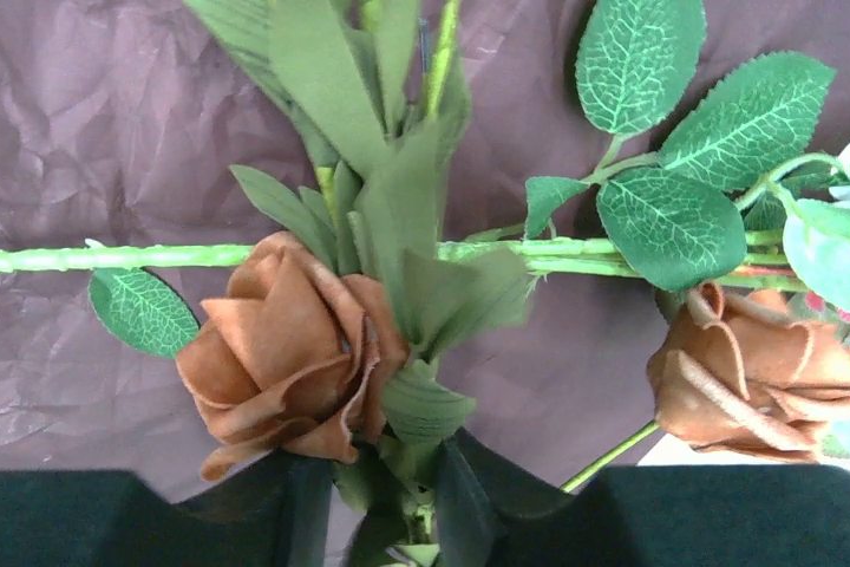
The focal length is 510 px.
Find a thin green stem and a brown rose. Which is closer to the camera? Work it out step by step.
Thin green stem: pixel (642, 431), depth ≈ 18.2 cm
Brown rose: pixel (753, 371), depth ≈ 10.9 cm
Depths: 10.9 < 18.2
Answer: brown rose
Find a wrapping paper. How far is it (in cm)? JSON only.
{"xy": [72, 111], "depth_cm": 10.7}
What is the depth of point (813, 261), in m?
0.12
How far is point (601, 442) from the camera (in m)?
0.18
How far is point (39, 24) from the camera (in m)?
0.10
